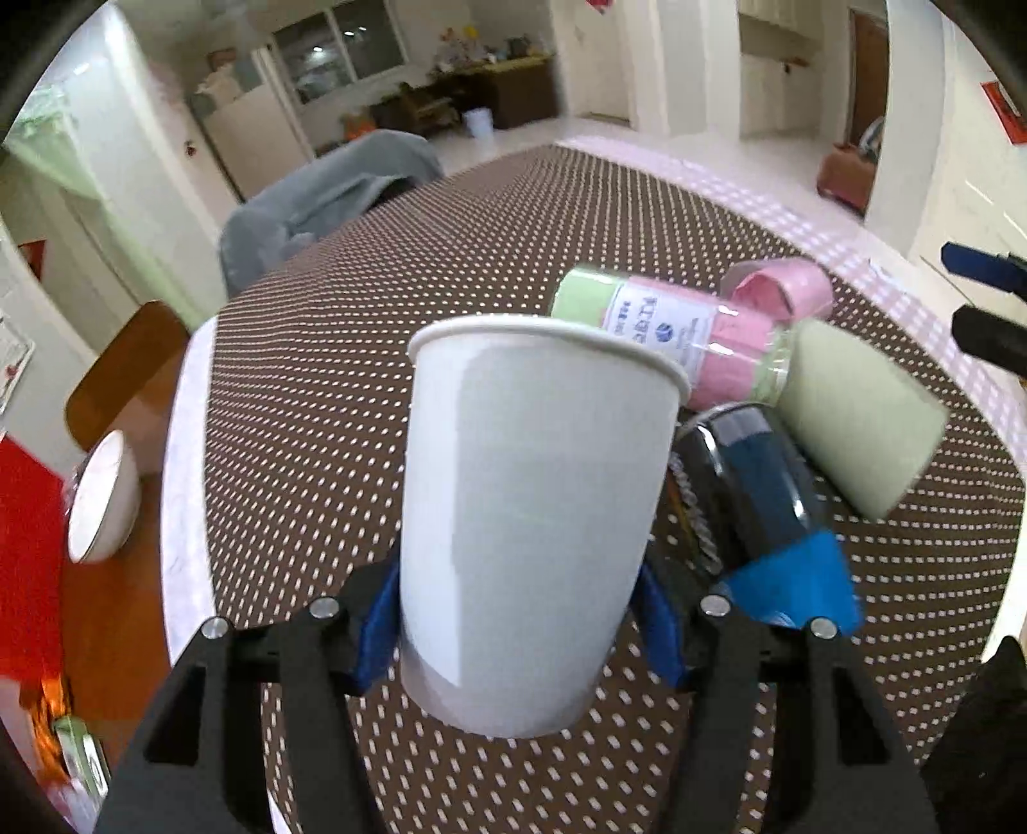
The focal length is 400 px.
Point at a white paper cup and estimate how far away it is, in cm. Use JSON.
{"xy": [540, 435], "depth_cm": 6.3}
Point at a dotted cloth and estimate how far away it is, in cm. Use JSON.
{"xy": [312, 374], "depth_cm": 31.0}
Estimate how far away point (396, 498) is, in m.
0.226
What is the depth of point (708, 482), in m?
0.142
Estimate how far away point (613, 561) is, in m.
0.071
